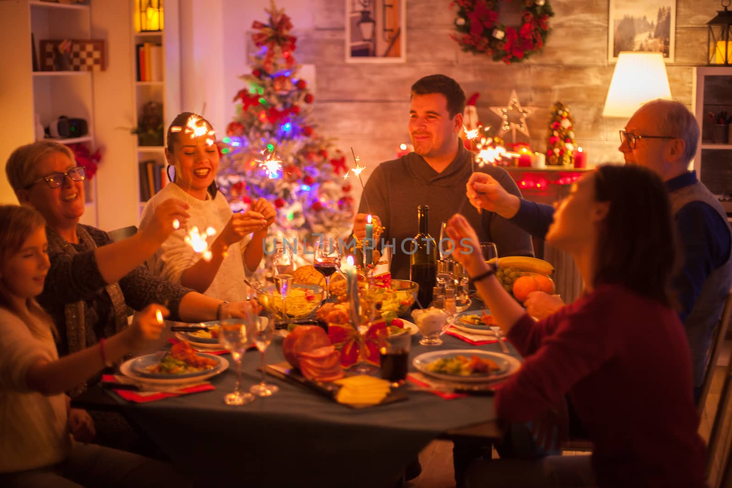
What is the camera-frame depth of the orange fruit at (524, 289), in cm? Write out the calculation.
Edge pixels: (513, 295), (534, 278)
True size across the view ≈ 9.7 cm
Size in the image = √((534 - 513)² + (295 - 278)²) = 27 px
Focal length ≈ 730 px
Distance = focal length × true size / size in the image = 730 × 9.7 / 27 = 262.3 cm
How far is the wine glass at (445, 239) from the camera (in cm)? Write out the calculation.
Edge pixels: (445, 222), (445, 259)
True size across the view ≈ 14.2 cm
Size in the image = 259 - 222 = 37 px
Distance = focal length × true size / size in the image = 730 × 14.2 / 37 = 280.2 cm
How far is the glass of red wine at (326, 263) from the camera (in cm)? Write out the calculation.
Edge pixels: (333, 238), (326, 298)
True size across the view ≈ 24.4 cm
Size in the image = √((333 - 326)² + (298 - 238)²) = 60 px
Distance = focal length × true size / size in the image = 730 × 24.4 / 60 = 296.9 cm
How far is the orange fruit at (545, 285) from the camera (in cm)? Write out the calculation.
Edge pixels: (532, 277), (554, 284)
True size across the view ≈ 8.5 cm
Size in the image = √((554 - 532)² + (284 - 277)²) = 23 px
Distance = focal length × true size / size in the image = 730 × 8.5 / 23 = 269.8 cm
